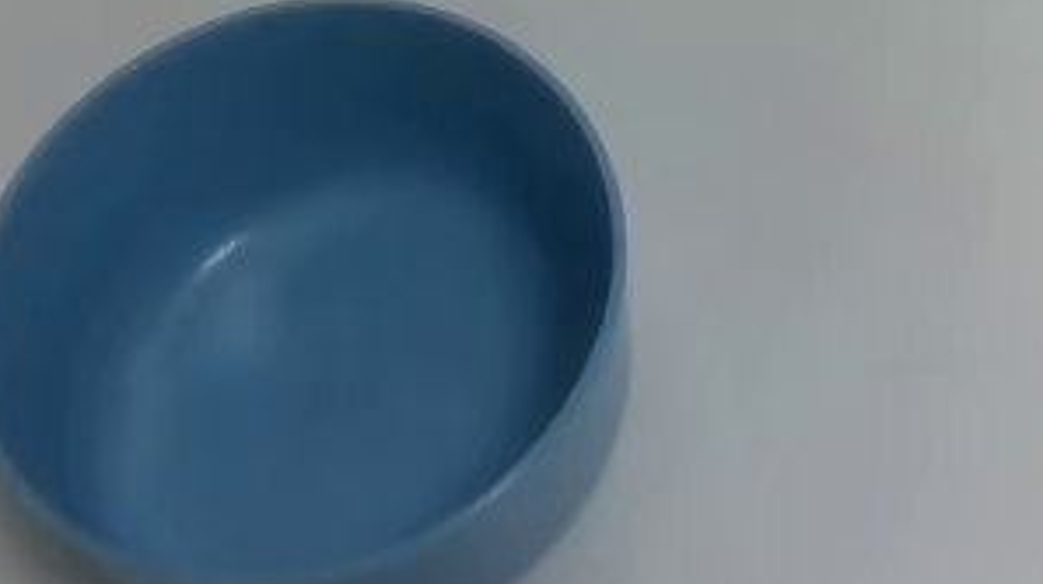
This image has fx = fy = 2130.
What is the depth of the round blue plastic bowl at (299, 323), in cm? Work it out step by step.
Actual size ≈ 11.5 cm
Edges: (90, 96), (543, 548)
Size in the image = √((543 − 90)² + (548 − 96)²) = 640 px
Distance from the camera = focal length × actual size ÷ size in the image = 2130 × 11.5 ÷ 640 = 38.3 cm
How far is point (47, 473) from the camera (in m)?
0.364
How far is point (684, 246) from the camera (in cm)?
41.7
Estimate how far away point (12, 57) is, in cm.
45.9
